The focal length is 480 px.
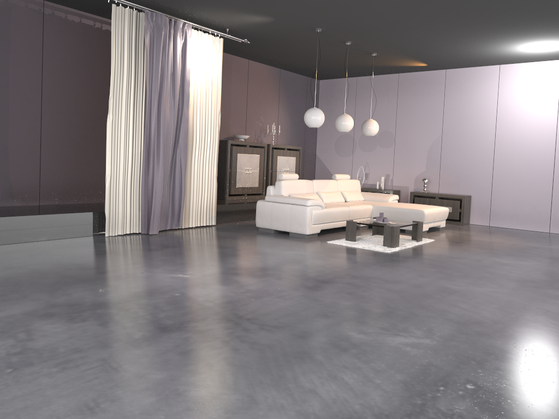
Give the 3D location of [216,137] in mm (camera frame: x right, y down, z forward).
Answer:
(-951, -729, 7356)

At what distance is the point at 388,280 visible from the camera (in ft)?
14.2

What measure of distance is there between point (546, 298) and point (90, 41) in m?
6.42

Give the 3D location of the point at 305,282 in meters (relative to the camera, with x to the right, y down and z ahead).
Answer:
(0.22, 0.83, 4.14)

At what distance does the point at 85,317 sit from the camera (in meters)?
3.01

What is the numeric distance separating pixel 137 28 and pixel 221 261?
3280mm

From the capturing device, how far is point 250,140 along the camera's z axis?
31.7ft

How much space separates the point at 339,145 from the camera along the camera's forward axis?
11080 mm

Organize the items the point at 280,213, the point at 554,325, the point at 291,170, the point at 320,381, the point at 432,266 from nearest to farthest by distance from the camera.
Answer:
the point at 320,381 → the point at 554,325 → the point at 432,266 → the point at 280,213 → the point at 291,170

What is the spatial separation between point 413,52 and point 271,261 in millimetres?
5082

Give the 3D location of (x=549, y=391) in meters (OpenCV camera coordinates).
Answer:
(1.26, 0.97, 2.26)

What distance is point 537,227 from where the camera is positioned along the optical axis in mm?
8563

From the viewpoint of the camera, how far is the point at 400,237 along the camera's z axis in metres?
7.07

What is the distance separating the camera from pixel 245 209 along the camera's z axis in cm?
818

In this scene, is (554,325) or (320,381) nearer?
(320,381)

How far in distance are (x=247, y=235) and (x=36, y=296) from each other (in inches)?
135

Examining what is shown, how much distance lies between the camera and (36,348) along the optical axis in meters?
2.49

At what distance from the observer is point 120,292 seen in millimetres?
3591

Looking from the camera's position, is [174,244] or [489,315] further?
[174,244]

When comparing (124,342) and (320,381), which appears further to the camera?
(124,342)

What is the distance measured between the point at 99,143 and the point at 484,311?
5.68 metres

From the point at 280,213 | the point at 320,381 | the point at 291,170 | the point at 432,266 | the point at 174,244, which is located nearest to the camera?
the point at 320,381

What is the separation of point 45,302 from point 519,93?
331 inches
